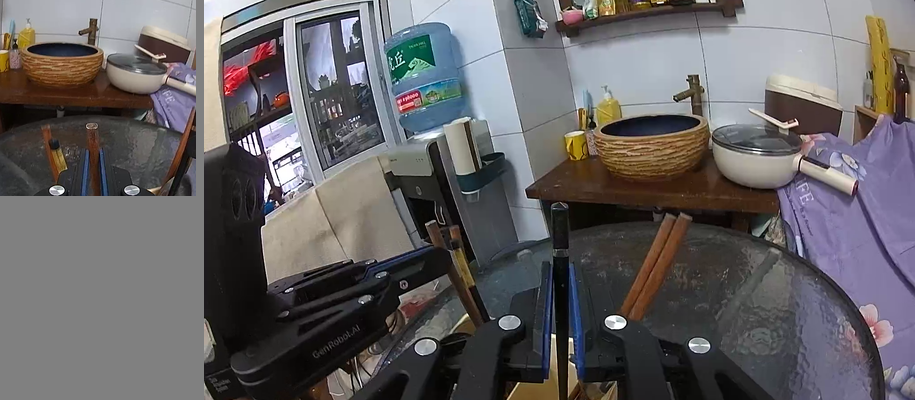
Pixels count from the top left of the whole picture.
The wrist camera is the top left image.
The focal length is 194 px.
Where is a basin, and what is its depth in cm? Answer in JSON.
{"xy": [62, 65], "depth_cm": 72.3}
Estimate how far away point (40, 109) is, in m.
1.113
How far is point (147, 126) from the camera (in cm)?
62.2
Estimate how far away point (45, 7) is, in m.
0.989
